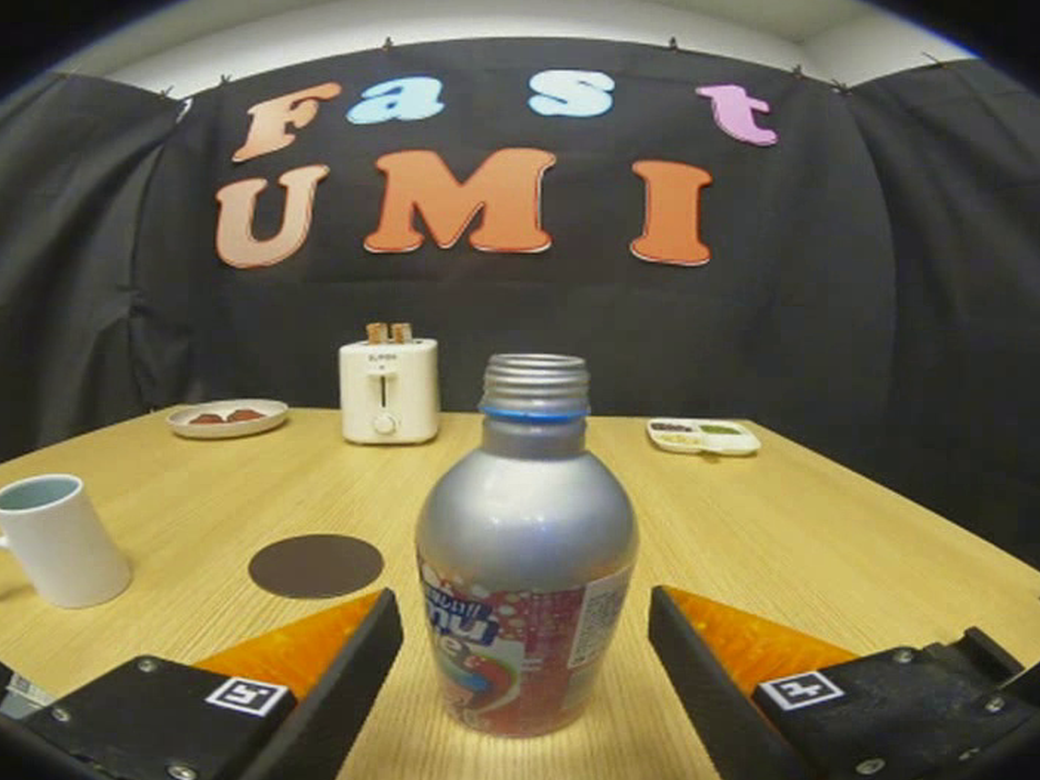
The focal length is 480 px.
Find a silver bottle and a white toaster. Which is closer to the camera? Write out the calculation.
Silver bottle: at (526, 561), depth ≈ 13.4 cm
White toaster: at (390, 388), depth ≈ 63.1 cm
Compare the depths: 13.4 < 63.1
Closer to the camera: silver bottle
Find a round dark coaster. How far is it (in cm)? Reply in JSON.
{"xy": [314, 566], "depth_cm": 31.5}
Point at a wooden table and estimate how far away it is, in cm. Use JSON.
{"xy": [809, 546], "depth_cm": 35.6}
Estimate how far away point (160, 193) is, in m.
0.745
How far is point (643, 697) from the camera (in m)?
0.203
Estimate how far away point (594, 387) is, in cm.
89.1
